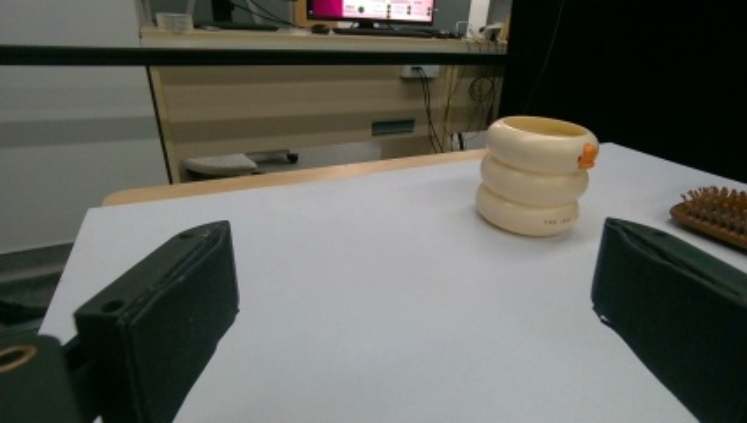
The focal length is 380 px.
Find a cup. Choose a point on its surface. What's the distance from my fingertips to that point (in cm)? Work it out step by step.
Where the fingertips would meet: at (406, 236), depth ≈ 11.4 cm
Cup: at (534, 175), depth ≈ 34.4 cm
Ahead = object depth - fingertip depth = 34.4 - 11.4 = 23.0 cm
Right of the fingertips ≈ 13.5 cm
Down from the fingertips ≈ -4.0 cm
Distance = √(ahead² + right² + down²) = √(23.0² + 13.5² + (-4.0)²) = 27.0 cm
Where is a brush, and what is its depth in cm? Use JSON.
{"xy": [717, 212], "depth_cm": 38.0}
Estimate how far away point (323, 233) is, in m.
0.361
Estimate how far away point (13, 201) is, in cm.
118.5
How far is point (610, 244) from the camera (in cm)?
8.4
